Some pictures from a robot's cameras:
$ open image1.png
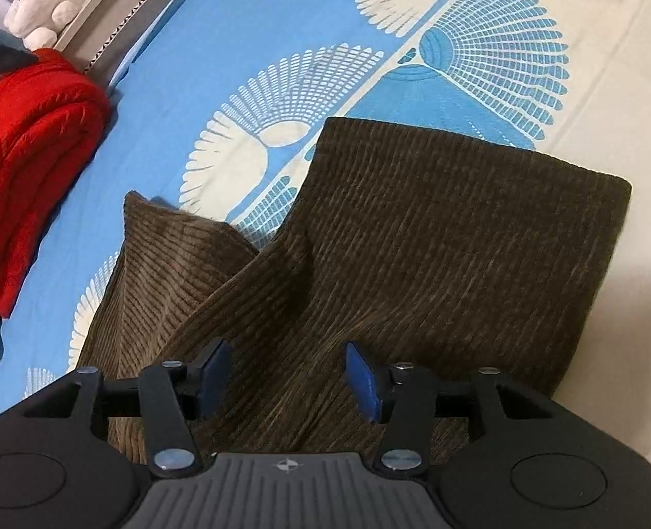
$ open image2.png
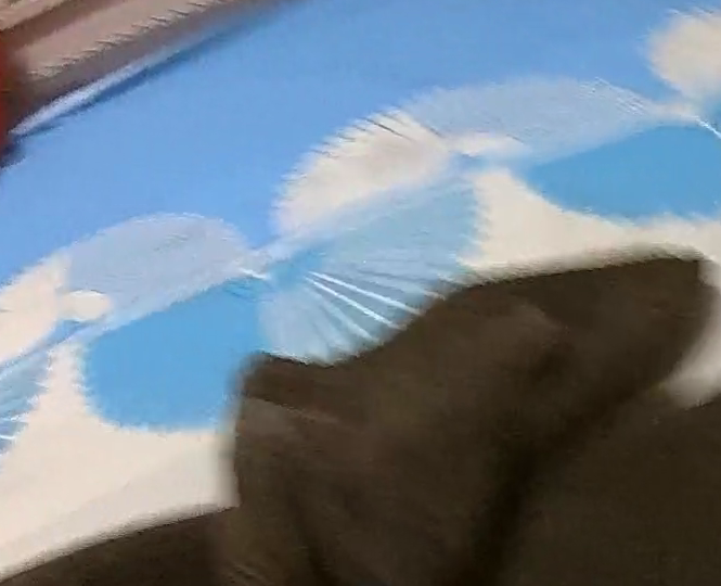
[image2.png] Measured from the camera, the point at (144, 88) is one hundred centimetres away.
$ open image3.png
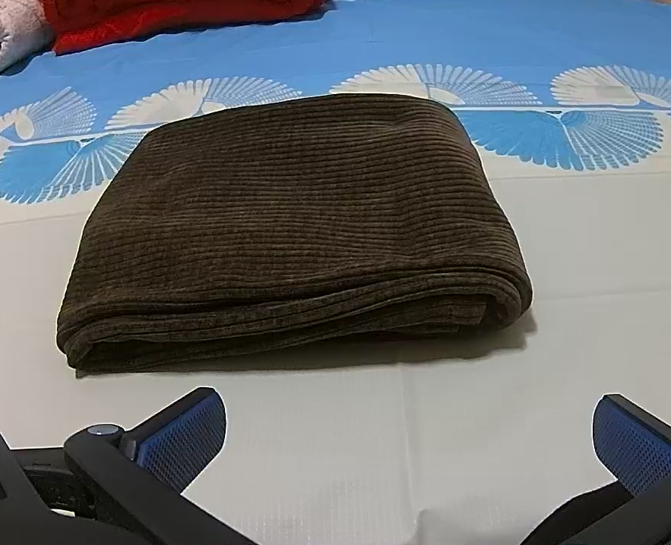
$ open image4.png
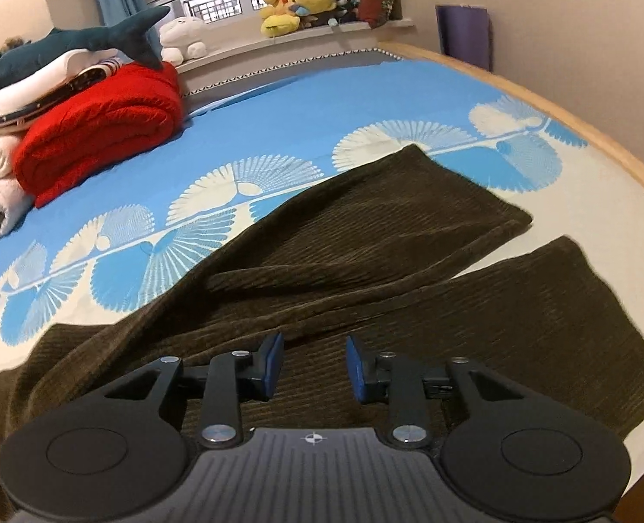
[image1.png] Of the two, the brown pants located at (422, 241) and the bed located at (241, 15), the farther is the bed.
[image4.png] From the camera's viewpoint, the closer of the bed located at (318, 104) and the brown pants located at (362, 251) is the brown pants.
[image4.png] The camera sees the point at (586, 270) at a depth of twenty-seven centimetres.
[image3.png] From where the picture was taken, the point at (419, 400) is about thirty-four centimetres away.
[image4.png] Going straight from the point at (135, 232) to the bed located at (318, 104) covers fifty-three centimetres.
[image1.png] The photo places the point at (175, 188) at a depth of forty-two centimetres.
